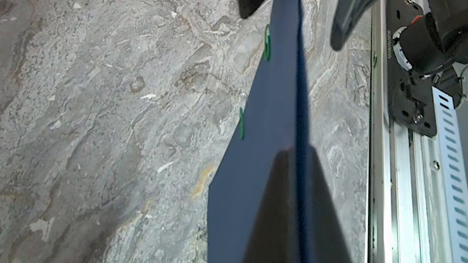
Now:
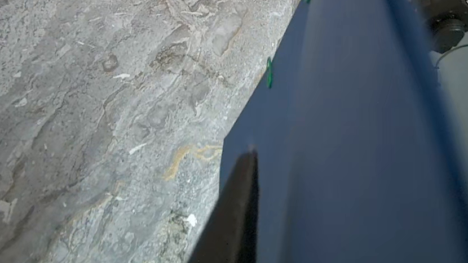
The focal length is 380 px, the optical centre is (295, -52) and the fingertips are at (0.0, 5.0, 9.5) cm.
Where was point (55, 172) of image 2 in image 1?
[88, 191]
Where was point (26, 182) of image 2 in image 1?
[62, 201]
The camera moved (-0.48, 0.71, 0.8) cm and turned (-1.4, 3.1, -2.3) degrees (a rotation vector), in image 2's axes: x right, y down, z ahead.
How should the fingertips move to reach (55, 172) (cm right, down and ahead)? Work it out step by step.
Match in image 1: (88, 191)
Lens distortion: small
Corrected for the turn = (88, 191) rotated by (1.4, -3.1, 2.3) degrees = (54, 177)
Disparity in y = 177 - 172 = 5 px, too small to triangulate
Depth ≈ 25.4 cm
Right of the camera ≈ -16.1 cm
Down from the camera ≈ 14.0 cm
Offset = (right, down, depth) - fingertips = (-16.1, 14.0, 25.4) - (0.0, 5.0, 9.5) = (-16.1, 9.0, 15.9) cm
Between the fingers? no
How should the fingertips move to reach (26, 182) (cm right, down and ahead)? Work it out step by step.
Match in image 1: (62, 201)
Lens distortion: small
Corrected for the turn = (62, 201) rotated by (1.4, -3.1, 2.3) degrees = (27, 187)
Disparity in y = 187 - 182 = 5 px, too small to triangulate
Depth ≈ 24.4 cm
Right of the camera ≈ -17.3 cm
Down from the camera ≈ 14.1 cm
Offset = (right, down, depth) - fingertips = (-17.3, 14.1, 24.4) - (0.0, 5.0, 9.5) = (-17.3, 9.1, 14.9) cm
Between the fingers? no
